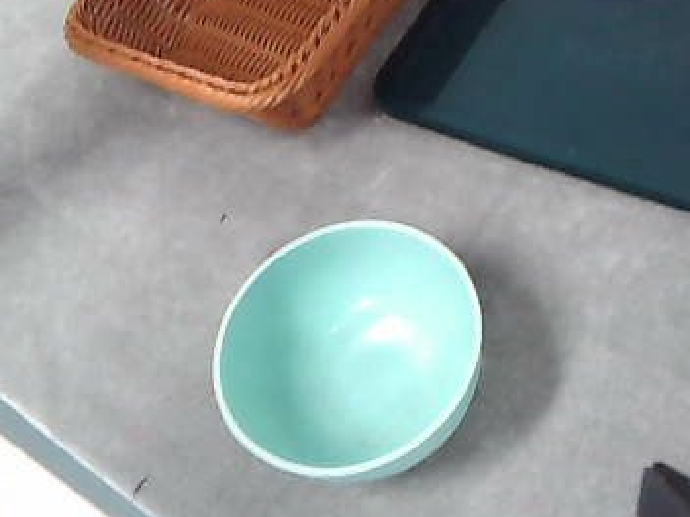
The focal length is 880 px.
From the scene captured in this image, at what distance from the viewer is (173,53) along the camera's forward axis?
57.9 cm

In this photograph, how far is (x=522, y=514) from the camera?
36.7 cm

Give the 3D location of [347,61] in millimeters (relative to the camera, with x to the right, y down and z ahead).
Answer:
(2, -113, 510)

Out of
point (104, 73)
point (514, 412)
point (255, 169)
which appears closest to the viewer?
point (514, 412)

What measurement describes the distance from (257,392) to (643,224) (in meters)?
0.195

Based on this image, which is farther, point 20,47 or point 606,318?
point 20,47

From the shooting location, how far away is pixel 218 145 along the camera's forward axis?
1.752ft

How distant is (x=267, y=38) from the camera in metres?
0.556

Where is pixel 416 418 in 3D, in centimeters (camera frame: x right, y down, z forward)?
(3.2, 7.1, 39.0)

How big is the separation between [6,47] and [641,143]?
46.7 cm

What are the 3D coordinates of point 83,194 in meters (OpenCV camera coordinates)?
(-0.164, -0.040, 0.551)

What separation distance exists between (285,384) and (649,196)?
0.191m

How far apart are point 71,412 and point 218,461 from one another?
0.096m

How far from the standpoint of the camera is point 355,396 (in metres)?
0.408

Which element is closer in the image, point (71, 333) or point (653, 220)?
point (653, 220)

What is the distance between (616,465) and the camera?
0.366 m

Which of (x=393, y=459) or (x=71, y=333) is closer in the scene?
(x=393, y=459)

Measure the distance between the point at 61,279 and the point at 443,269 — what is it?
25.4 centimetres

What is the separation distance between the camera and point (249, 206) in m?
0.502

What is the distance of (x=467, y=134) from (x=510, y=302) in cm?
10.2

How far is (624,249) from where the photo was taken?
0.414 meters

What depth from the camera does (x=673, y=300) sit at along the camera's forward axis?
0.394 meters

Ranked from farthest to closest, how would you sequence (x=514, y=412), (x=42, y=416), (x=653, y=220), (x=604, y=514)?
(x=42, y=416)
(x=653, y=220)
(x=514, y=412)
(x=604, y=514)
